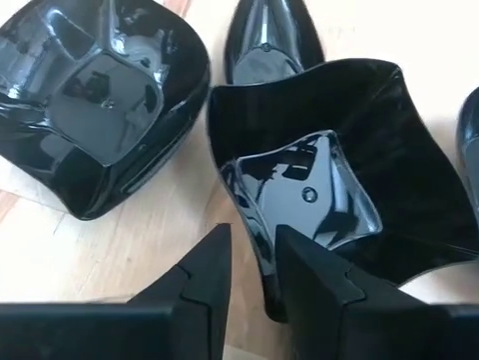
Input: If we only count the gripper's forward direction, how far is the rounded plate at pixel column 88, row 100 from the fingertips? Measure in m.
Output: About 0.043 meters, forward only.
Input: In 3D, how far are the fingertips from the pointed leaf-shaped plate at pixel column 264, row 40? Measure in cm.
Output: My estimate: 10.0 centimeters.
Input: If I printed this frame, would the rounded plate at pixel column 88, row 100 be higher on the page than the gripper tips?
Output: Yes.
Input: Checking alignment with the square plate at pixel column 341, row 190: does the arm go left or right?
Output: My answer: right.
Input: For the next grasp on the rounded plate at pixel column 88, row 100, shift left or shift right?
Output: My answer: left.
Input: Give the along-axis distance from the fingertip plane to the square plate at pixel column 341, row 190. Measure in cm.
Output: 2.7 centimeters from the fingertips.
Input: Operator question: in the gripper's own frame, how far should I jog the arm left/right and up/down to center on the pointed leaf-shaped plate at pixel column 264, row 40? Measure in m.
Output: The gripper should go 0.010 meters right and 0.064 meters up.
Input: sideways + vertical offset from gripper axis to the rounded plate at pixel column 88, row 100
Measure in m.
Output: Aligning the claw with the rounded plate at pixel column 88, row 100 in gripper coordinates takes 0.067 meters left and 0.040 meters up.
